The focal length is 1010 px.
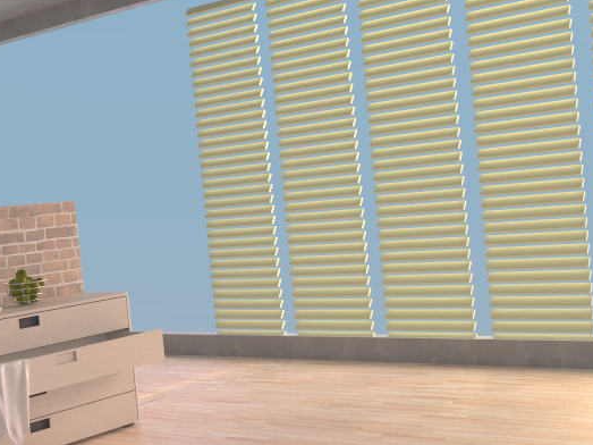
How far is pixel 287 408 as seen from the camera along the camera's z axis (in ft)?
15.3

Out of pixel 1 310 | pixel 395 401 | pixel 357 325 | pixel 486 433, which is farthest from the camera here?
pixel 357 325

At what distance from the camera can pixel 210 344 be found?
6.45m

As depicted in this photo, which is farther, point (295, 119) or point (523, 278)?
point (295, 119)

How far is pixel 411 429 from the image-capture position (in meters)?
4.06

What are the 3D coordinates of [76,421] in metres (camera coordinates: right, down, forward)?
(-0.95, 0.86, 4.27)

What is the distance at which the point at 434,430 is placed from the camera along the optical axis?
4.01 m

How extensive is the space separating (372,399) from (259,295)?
1.66 m

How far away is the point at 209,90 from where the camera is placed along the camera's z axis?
634 centimetres

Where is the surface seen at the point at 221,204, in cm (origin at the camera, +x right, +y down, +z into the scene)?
(-47, -11, 634)

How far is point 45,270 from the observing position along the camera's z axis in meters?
4.76

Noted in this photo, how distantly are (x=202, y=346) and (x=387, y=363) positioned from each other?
1.42m

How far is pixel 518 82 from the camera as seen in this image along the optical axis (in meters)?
5.14

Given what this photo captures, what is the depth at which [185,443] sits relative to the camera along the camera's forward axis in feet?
13.6

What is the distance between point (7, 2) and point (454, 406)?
4261 millimetres

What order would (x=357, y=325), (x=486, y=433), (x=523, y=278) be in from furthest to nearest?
(x=357, y=325)
(x=523, y=278)
(x=486, y=433)

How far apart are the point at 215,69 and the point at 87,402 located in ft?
8.68

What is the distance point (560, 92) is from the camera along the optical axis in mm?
5006

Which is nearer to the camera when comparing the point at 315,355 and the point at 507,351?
the point at 507,351

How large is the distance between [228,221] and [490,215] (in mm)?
1781

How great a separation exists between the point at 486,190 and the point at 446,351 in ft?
2.94

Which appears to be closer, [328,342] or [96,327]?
[96,327]

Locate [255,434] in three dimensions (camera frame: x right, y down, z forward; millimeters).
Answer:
(-172, 889, 4201)
